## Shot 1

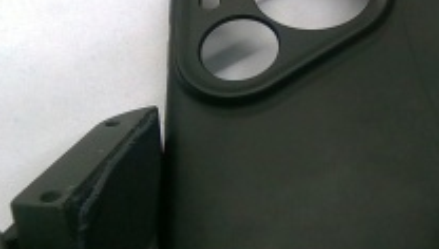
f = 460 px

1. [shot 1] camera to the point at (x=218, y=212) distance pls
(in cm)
The distance from the camera to the point at (x=218, y=212) is 8.4 cm.
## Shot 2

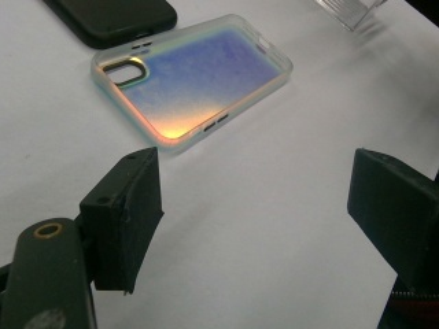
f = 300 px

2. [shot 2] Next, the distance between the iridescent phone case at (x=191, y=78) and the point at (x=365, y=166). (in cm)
Between the iridescent phone case at (x=191, y=78) and the point at (x=365, y=166), the distance is 14.4 cm.
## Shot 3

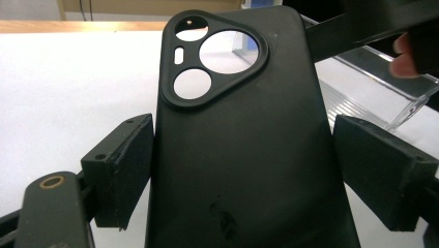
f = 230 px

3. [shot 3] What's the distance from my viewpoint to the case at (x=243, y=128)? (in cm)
Looking through the camera, the case at (x=243, y=128) is about 9.2 cm away.
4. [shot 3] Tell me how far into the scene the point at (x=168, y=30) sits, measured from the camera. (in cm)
The distance from the camera to the point at (x=168, y=30) is 11.3 cm.
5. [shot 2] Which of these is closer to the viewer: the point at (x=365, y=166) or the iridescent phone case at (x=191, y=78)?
Of the two, the point at (x=365, y=166) and the iridescent phone case at (x=191, y=78), the one nearest the camera is the point at (x=365, y=166).
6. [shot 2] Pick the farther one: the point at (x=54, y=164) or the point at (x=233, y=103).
As for the point at (x=54, y=164) and the point at (x=233, y=103), the farther away is the point at (x=233, y=103).
